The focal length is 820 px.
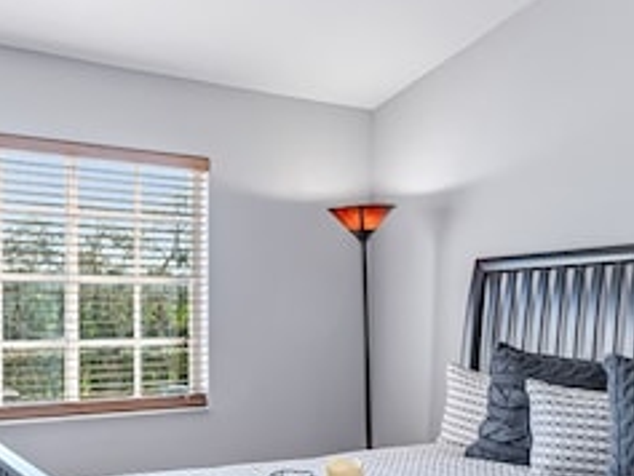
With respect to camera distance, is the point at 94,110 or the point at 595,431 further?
the point at 94,110

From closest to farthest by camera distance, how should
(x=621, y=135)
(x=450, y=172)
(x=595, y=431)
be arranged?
(x=595, y=431)
(x=621, y=135)
(x=450, y=172)

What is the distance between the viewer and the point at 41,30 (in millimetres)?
3511

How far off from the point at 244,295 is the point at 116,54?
1.33 metres

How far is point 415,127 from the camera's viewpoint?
4.55m

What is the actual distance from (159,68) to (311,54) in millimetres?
741

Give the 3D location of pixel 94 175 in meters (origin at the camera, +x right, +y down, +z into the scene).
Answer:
(-1.06, -0.29, 3.85)

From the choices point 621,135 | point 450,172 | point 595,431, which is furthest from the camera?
point 450,172

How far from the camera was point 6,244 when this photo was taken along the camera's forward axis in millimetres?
3590

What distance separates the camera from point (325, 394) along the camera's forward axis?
449 cm

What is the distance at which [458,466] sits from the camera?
9.64 feet

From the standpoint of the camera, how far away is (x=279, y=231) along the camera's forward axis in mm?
4395

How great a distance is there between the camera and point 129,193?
3957 mm

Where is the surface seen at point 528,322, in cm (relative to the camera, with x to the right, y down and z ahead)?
(92, 38, 370)

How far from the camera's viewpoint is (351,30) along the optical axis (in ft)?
12.9

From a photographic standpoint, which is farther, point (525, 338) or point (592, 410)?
point (525, 338)

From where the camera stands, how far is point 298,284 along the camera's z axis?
14.5ft

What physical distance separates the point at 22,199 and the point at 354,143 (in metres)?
1.94

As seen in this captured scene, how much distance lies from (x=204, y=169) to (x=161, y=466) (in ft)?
4.92

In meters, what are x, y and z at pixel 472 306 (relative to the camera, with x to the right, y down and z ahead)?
(0.72, 0.33, 3.95)

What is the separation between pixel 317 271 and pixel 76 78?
1.61 m

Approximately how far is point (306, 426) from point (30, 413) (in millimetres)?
1514
